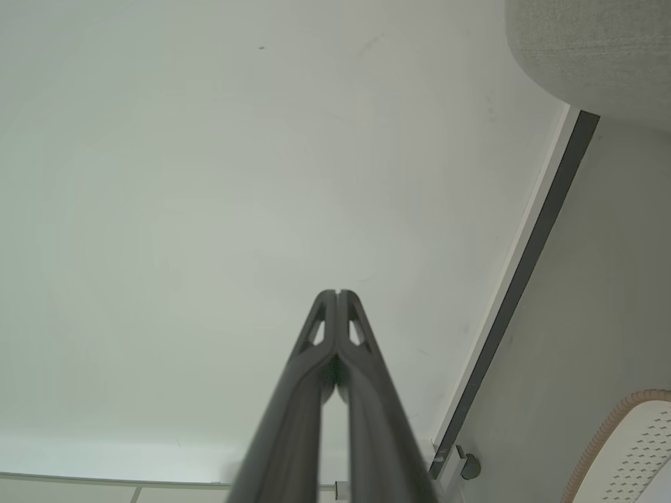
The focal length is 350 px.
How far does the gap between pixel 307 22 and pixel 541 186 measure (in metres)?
0.498

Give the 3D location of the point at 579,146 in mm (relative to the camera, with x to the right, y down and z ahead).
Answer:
(445, -192, 619)

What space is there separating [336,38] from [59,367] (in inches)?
38.42

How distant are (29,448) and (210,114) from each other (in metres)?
1.185

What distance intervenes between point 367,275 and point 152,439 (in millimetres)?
833

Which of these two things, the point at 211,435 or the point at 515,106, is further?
the point at 211,435

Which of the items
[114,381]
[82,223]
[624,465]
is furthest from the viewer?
[114,381]

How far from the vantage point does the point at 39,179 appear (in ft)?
2.038

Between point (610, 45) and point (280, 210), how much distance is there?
0.531 m

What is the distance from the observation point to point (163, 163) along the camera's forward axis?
61.8cm

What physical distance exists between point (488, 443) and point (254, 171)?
0.873m

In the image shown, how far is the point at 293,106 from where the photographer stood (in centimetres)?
58.3

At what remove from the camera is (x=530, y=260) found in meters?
0.728

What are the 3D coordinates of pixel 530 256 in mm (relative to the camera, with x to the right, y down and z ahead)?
(416, 10, 720)

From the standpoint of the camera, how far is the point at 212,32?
1.746 feet

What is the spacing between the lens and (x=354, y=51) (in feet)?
1.799

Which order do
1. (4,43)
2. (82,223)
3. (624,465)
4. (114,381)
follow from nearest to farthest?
1. (624,465)
2. (4,43)
3. (82,223)
4. (114,381)

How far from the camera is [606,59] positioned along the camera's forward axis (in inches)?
9.06

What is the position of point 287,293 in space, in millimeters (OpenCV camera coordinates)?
(-107, 94, 751)

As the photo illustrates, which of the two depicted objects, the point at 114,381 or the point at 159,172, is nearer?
the point at 159,172

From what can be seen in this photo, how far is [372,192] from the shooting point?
0.654 meters

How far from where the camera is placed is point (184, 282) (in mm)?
732

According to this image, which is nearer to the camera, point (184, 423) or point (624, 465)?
point (624, 465)
